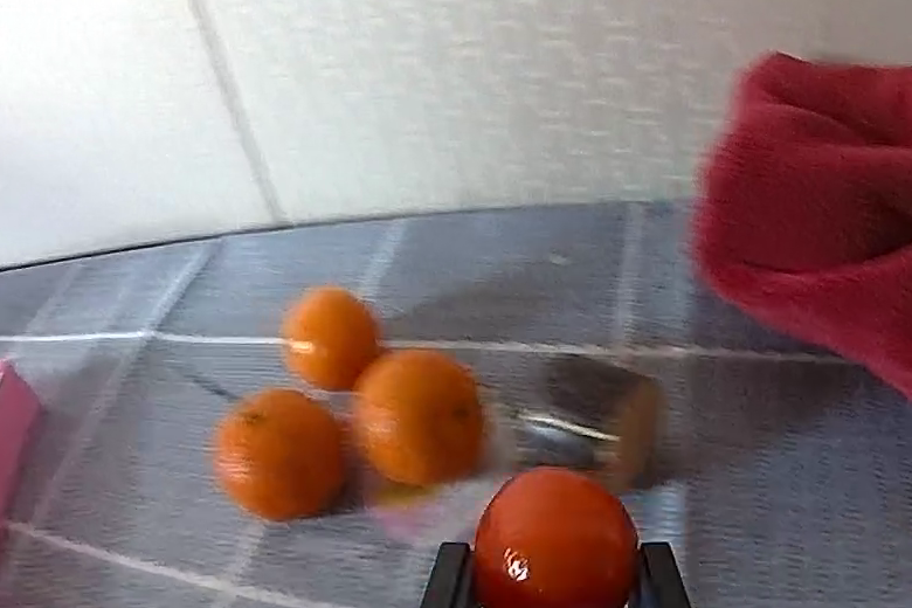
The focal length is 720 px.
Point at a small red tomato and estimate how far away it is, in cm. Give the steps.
Location: (558, 550)
Opposite edges: (476, 538), (635, 577)
Apparent size = √((635 − 476)² + (577 − 538)²) = 164 px
Real size ≈ 2.6 cm
Distance = focal length × real size ÷ apparent size = 720 × 2.6 ÷ 164 = 11.4 cm
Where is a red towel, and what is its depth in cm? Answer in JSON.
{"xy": [863, 223], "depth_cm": 18.6}
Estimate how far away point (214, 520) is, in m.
0.215
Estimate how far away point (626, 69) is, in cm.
26.8
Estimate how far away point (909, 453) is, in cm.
19.6
